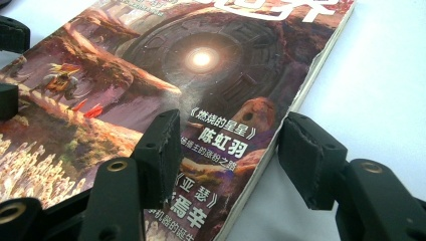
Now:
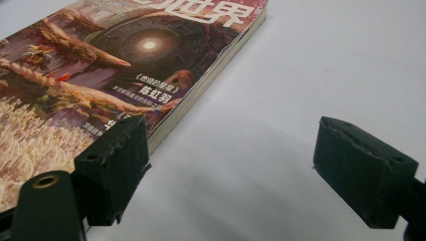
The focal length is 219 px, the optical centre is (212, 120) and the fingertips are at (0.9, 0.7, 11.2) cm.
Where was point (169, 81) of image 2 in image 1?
[239, 118]
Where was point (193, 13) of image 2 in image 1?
[253, 7]
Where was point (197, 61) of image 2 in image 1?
[276, 82]
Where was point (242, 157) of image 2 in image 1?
out of view
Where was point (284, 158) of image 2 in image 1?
out of view
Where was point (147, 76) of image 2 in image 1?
[206, 112]
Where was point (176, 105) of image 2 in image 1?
[259, 163]
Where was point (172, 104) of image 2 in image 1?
[251, 161]
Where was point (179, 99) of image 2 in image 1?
[261, 151]
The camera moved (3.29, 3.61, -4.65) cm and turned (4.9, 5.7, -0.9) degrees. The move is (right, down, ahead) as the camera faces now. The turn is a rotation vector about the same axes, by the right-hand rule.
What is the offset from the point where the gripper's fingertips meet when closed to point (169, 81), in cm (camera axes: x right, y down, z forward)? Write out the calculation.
Match in image 1: (239, 118)
Lens distortion: small
With the camera's turn undone = (239, 118) rotated by (-4.9, -5.7, 0.9) degrees = (217, 137)
Disparity in y = 137 - 81 = 56 px
Pixels from centre = 137 - 120 = 17 px
Depth = (focal length * move down - pixels from centre * move ahead) / disparity = (219 * 3.61 - 17 * (-4.65)) / 56 = (790.59 - (-79.05)) / 56 = 869.64 / 56 = 15.5 cm
Right of the camera = (x - centre x) * depth / focal length = (169 - 212) * 15.5 / 219 = -3.0 cm
Down from the camera = (y - centre y) * depth / focal length = (81 - 120) * 15.5 / 219 = -2.8 cm
From the fingertips = (right, down, depth) - fingertips = (-3.0, -2.8, 15.5) - (0.9, 0.7, 11.2) = (-3.9, -3.5, 4.3) cm
Between the fingers? no
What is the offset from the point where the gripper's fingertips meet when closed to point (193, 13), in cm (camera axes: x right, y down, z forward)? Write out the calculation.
Match in image 1: (253, 7)
Lens distortion: small
With the camera's turn undone = (253, 7) rotated by (-4.9, -5.7, 0.9) degrees = (231, 32)
Disparity in x = 231 - 193 = 38 px
Pixels from centre = 231 - 212 = 19 px
Depth = (focal length * move right - pixels from centre * move ahead) / disparity = (219 * 3.29 - 19 * (-4.65)) / 38 = (720.51 - (-88.35)) / 38 = 808.86 / 38 = 21.3 cm
Right of the camera = (x - centre x) * depth / focal length = (193 - 212) * 21.3 / 219 = -1.8 cm
Down from the camera = (y - centre y) * depth / focal length = (13 - 120) * 21.3 / 219 = -10.4 cm
From the fingertips = (right, down, depth) - fingertips = (-1.8, -10.4, 21.3) - (0.9, 0.7, 11.2) = (-2.7, -11.1, 10.1) cm
Between the fingers? no
